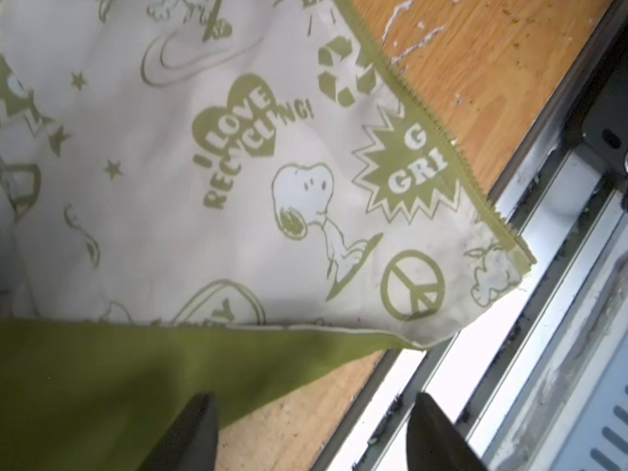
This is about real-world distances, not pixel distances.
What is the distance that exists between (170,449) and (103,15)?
0.149 metres

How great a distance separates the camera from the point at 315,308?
15.6 cm

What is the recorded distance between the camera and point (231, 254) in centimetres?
14.1

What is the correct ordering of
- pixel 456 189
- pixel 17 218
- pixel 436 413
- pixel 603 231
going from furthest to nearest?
pixel 603 231 > pixel 456 189 > pixel 17 218 > pixel 436 413

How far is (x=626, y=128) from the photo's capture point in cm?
18.0

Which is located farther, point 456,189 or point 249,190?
point 456,189

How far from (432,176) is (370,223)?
0.110 feet

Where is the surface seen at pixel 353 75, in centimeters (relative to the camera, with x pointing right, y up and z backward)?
(1.8, 6.5, -15.8)

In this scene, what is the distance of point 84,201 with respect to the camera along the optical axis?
0.446 ft

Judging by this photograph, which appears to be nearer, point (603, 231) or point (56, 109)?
point (56, 109)

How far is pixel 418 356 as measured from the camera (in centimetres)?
17.8

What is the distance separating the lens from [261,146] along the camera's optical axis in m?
0.143

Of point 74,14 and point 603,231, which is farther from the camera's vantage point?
point 603,231

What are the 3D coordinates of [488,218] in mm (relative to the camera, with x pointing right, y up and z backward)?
(78, 8, -168)

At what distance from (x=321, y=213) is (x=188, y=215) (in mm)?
52

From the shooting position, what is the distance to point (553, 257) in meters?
0.186

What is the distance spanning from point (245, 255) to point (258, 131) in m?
0.045

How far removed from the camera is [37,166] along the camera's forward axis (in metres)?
0.138

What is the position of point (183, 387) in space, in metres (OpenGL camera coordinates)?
(-0.049, -0.053, -0.143)

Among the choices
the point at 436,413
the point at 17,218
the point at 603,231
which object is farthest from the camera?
the point at 603,231

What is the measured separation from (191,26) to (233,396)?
139 mm

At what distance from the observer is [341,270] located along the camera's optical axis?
15.7 cm

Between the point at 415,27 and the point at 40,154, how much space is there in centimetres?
17.2
